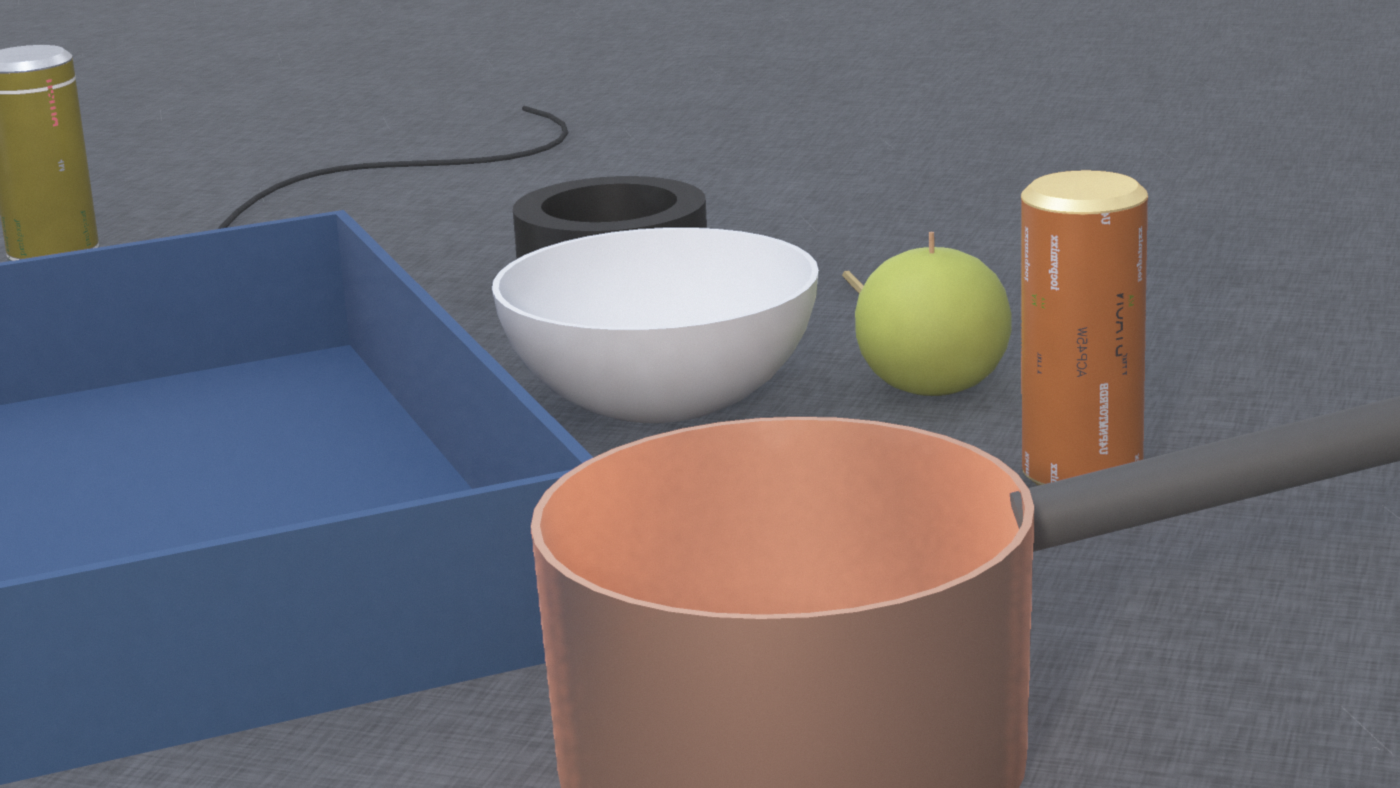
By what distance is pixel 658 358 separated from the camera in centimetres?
111.1

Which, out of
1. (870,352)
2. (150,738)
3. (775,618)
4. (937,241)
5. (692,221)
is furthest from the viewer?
(937,241)

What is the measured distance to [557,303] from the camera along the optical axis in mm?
1231

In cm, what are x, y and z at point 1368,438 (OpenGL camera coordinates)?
(22.5, -1.5, -82.1)

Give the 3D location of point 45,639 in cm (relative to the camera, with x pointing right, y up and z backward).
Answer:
(-23.0, -8.6, -85.7)

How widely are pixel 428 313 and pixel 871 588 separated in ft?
0.963

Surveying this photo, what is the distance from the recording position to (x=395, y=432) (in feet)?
3.822

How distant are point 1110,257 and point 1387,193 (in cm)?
51.0

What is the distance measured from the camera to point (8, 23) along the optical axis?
2.154 m

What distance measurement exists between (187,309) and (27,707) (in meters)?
0.416

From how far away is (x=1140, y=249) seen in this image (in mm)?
1029

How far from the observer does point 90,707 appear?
0.871m

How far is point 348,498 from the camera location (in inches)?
42.96

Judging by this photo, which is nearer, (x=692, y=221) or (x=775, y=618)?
(x=775, y=618)

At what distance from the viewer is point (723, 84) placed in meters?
1.807

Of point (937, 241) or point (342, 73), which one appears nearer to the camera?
point (937, 241)

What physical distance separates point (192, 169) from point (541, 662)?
32.00 inches
